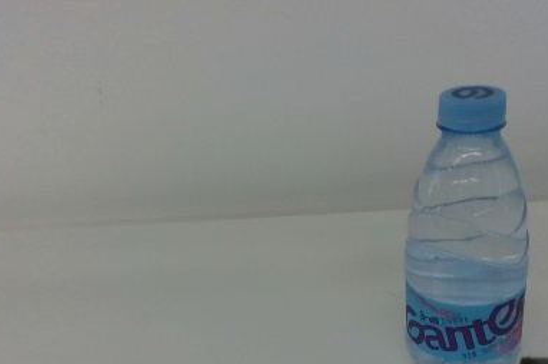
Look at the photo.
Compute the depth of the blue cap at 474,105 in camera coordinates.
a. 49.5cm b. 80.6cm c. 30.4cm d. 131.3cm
c

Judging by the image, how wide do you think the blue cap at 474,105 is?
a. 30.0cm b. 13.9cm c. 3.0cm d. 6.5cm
c

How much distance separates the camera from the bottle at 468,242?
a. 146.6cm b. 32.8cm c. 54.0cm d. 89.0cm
b

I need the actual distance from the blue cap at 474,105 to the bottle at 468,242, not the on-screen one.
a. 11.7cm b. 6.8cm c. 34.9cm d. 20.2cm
b

